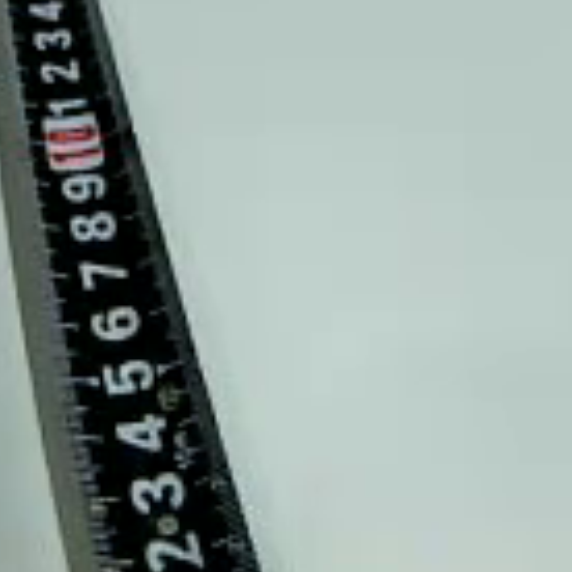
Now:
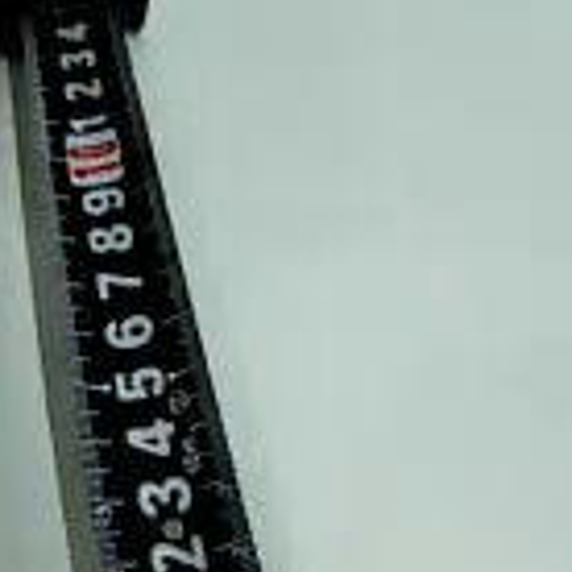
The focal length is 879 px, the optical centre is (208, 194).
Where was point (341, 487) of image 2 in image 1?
[222, 112]
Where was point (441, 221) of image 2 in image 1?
out of view
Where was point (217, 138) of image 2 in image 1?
out of view
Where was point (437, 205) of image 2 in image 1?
out of view
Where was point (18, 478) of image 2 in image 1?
out of view
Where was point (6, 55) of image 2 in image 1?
out of view
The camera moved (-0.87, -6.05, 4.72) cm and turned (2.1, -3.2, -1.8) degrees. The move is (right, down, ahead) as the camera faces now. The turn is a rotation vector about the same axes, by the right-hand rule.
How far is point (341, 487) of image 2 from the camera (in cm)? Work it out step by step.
In image 1: (222, 112)
Lens distortion: too large to triangulate
Estimated depth ≈ 14.3 cm
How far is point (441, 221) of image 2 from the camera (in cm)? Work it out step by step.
In image 1: out of view, so can't triangulate
Estimated depth ≈ 17.7 cm
